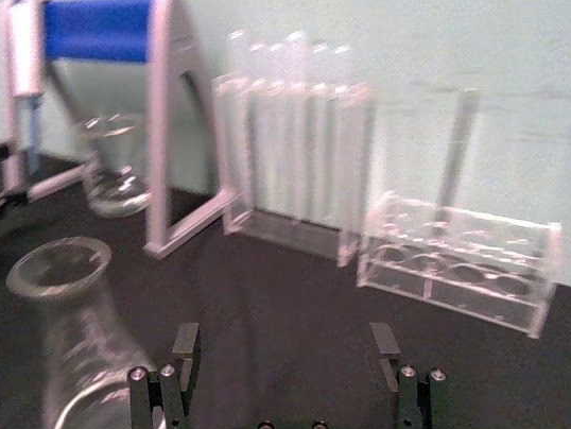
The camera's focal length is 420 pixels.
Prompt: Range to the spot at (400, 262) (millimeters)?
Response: About 440 millimeters

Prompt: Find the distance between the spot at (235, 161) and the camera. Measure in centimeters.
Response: About 49.1 centimeters

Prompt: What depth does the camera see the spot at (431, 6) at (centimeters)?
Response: About 37.1 centimeters

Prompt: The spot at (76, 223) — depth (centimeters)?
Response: About 53.6 centimeters

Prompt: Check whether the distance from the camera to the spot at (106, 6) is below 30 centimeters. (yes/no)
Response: No

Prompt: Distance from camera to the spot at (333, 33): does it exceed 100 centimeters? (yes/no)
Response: No

